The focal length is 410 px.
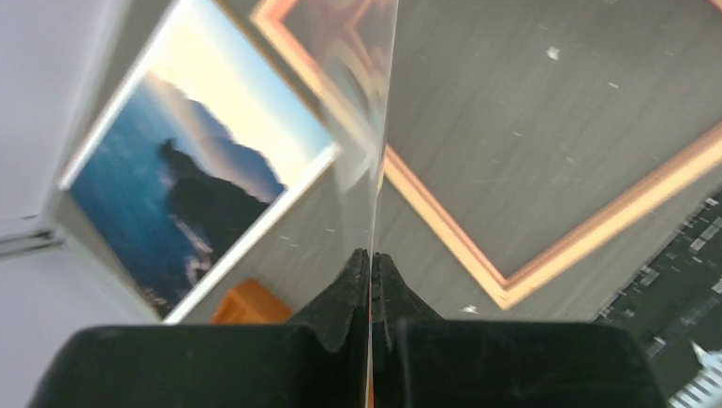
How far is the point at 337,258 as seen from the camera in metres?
0.501

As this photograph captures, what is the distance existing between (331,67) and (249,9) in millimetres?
129

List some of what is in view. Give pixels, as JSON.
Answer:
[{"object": "clear pane", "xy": [353, 122]}]

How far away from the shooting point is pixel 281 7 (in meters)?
0.480

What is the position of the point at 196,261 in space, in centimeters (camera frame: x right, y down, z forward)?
(-23.2, 8.1, 57.7)

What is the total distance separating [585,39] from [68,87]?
0.683 metres

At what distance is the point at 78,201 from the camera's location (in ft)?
2.125

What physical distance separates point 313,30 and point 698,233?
1.476 ft

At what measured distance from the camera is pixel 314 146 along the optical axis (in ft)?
1.602

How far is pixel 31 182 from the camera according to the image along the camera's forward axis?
65.7 cm

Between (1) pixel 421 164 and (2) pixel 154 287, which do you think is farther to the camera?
(2) pixel 154 287

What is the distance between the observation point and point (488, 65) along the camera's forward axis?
1.344 feet

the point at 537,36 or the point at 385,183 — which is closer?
the point at 537,36

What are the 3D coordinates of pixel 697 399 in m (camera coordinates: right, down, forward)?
(0.328, 0.190, 0.377)

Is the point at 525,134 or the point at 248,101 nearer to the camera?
the point at 525,134

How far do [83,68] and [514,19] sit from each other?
23.53 inches

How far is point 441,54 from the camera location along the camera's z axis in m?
0.425

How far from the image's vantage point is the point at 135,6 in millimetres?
556
